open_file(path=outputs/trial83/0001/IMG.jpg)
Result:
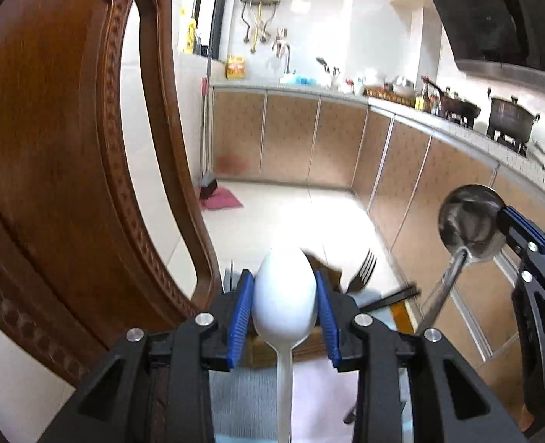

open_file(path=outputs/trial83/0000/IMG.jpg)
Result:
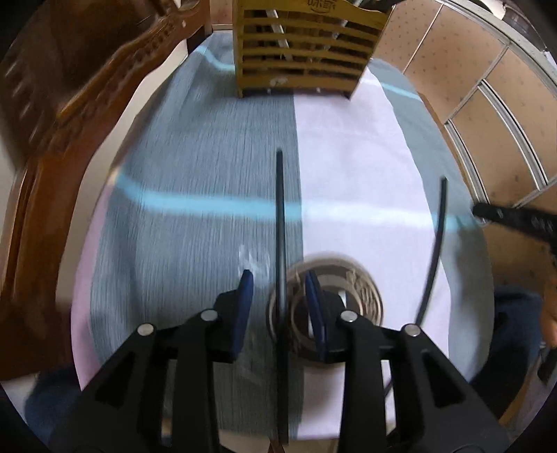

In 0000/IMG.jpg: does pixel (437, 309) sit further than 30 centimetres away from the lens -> no
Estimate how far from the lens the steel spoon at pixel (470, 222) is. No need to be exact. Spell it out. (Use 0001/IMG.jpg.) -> thirteen centimetres
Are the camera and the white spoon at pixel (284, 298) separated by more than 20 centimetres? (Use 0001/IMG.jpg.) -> no
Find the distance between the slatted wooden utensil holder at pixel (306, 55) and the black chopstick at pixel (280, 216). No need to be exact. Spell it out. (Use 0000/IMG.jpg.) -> sixteen centimetres
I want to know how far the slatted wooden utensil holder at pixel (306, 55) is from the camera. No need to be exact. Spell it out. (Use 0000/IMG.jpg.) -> sixteen centimetres
